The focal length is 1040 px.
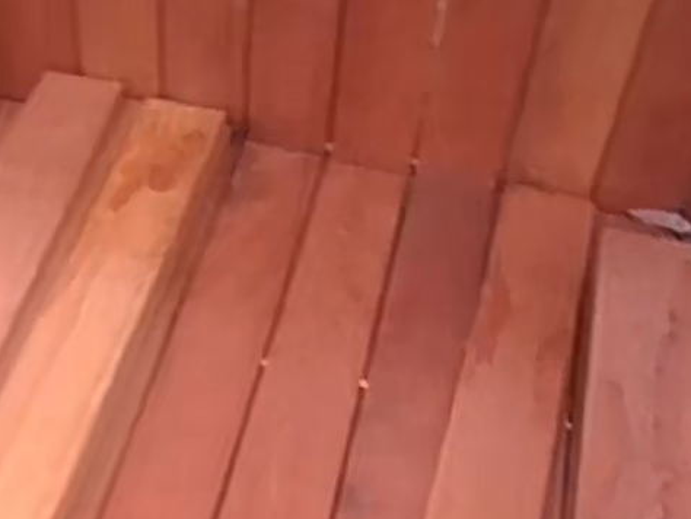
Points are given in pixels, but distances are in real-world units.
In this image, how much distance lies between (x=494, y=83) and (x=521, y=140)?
50mm

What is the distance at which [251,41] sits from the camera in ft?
2.519

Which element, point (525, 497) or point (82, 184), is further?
point (82, 184)

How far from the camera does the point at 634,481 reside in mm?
561

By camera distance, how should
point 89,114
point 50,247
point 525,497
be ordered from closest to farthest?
1. point 525,497
2. point 50,247
3. point 89,114

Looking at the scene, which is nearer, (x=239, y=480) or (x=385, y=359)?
(x=239, y=480)

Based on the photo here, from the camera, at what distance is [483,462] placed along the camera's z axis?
63.6cm

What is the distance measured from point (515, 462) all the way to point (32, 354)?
30.4cm

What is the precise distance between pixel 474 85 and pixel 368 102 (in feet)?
0.260

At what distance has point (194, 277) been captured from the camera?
712 mm

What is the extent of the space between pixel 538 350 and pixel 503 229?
115mm

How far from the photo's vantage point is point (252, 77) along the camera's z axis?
788 millimetres

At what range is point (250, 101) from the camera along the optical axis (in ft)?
2.628

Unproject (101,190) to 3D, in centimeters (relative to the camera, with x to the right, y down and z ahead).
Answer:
(-17.4, -4.9, 73.4)

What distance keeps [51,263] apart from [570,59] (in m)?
0.379

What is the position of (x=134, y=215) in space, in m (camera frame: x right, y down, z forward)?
(-0.148, -0.031, 0.724)

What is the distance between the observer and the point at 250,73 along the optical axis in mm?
787

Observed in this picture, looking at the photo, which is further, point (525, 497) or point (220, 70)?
point (220, 70)

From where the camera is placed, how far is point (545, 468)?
24.96 inches

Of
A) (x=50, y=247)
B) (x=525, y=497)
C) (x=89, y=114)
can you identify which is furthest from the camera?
(x=89, y=114)

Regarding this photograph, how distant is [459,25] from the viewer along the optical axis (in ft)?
2.418

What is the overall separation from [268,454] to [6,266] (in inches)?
8.32

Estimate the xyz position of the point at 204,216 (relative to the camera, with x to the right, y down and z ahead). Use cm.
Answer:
(-10.1, -3.1, 74.7)
